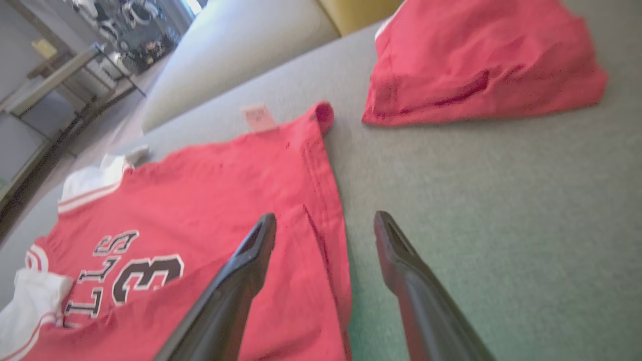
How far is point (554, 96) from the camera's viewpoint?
0.158 metres

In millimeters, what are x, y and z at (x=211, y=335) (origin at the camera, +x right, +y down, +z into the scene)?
(-27, 33, 60)

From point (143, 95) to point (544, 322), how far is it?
266.3cm

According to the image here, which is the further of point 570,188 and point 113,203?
point 113,203

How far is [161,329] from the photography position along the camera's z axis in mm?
185

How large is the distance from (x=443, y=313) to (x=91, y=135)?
2838mm

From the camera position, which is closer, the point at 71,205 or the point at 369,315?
the point at 369,315

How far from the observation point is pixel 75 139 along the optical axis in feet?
6.985

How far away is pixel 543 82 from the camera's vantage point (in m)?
0.155

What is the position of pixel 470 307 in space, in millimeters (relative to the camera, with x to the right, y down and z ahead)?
(79, 57, 128)

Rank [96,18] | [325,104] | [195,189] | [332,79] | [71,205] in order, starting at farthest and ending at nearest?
[96,18] → [71,205] → [332,79] → [195,189] → [325,104]

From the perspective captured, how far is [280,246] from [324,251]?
32 millimetres

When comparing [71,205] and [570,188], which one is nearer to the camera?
[570,188]

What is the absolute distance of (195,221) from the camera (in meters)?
0.223

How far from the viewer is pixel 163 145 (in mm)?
358

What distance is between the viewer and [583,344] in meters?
0.105

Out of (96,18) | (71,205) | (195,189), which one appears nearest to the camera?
(195,189)

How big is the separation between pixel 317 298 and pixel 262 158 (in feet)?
0.466

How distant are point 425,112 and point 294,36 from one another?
1.594ft

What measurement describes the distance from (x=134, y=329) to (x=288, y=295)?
0.143 m

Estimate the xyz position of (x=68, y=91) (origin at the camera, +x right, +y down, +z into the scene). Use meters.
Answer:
(-2.371, -1.025, 2.190)

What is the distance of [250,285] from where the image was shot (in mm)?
79

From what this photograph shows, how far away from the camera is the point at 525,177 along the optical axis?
0.150 metres
